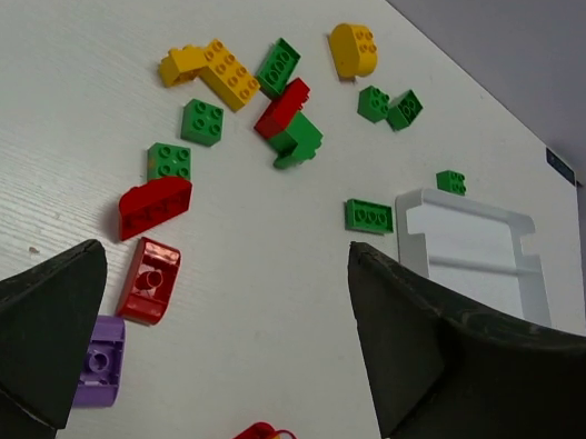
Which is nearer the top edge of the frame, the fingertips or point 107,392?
The fingertips are closer to the top edge than point 107,392.
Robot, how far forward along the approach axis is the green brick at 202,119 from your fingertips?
Estimated 21.7 cm.
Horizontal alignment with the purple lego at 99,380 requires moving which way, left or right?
Left, no doubt.
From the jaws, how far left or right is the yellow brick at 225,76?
From here, 1.1 cm left.
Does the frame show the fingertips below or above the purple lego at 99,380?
The fingertips appear above the purple lego at 99,380 in the frame.
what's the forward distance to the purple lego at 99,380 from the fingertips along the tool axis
1.2 cm ahead.
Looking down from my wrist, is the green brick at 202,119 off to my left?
yes
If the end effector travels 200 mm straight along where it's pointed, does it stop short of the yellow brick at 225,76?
yes
